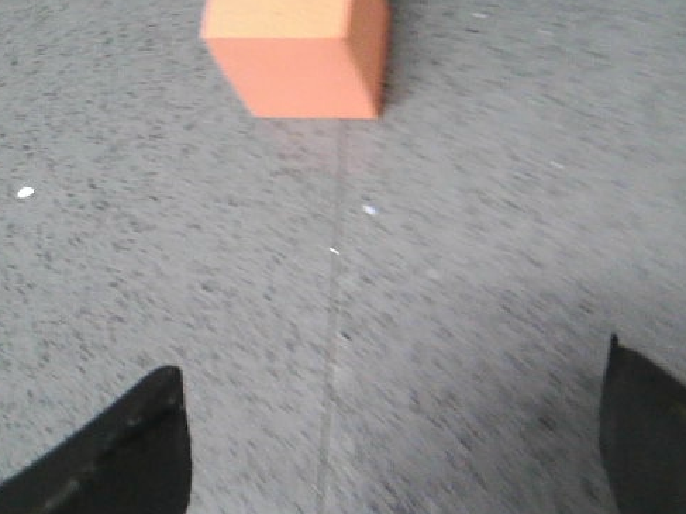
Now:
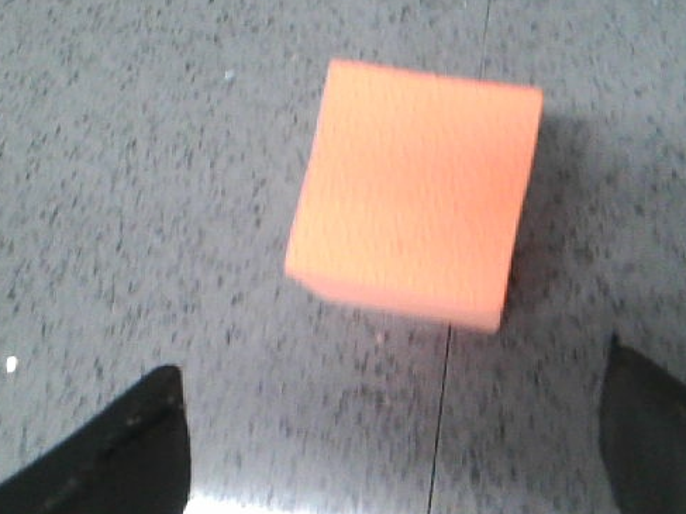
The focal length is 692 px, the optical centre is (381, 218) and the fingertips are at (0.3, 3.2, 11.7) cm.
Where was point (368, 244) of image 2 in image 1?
[256, 16]
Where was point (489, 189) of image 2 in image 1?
out of view
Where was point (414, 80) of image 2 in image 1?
out of view
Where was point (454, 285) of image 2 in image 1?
[313, 29]
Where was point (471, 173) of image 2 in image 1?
out of view
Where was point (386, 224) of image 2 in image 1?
[266, 2]
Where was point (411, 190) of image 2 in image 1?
out of view
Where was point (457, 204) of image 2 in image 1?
out of view
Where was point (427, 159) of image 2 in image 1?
out of view
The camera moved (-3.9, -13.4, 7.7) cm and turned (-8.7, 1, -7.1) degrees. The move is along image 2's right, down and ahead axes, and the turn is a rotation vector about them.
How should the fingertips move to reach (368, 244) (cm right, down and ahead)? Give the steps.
In image 1: (256, 16)
Lens distortion: small
Corrected for the turn = (256, 16) rotated by (8.7, -1, 7.1) degrees = (270, -121)
Parallax in y = -121 - 244 = -365 px
Pixels from centre = -121 - 218 = -339 px
Depth = (focal length × move down - pixels from centre × move ahead) / parallax = (692 × (-13.4) - (-339) × 7.7) / (-365) = (-9272.8 - (-2610.3)) / (-365) = -6662.5 / (-365) = 18.3 cm
Right of the camera = (x - centre x) × depth / focal length = (368 - 381) × 18.3 / 692 = -0.3 cm
Down from the camera = (y - centre y) × depth / focal length = (244 - 218) × 18.3 / 692 = 0.7 cm
Offset = (right, down, depth) - fingertips = (-0.3, 0.7, 18.3) - (0.3, 3.2, 11.7) = (-0.6, -2.5, 6.6) cm
Between the fingers? no
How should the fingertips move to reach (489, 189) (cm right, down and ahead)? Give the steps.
In image 1: out of view, so can't triangulate
Depth by eye ≈ 18.4 cm
Right of the camera = (x - centre x) × depth / focal length = (489 - 381) × 18.4 / 692 = 2.9 cm
Down from the camera = (y - centre y) × depth / focal length = (189 - 218) × 18.4 / 692 = -0.8 cm
Offset = (right, down, depth) - fingertips = (2.9, -0.8, 18.4) - (0.3, 3.2, 11.7) = (2.6, -4.0, 6.7) cm
Between the fingers? no
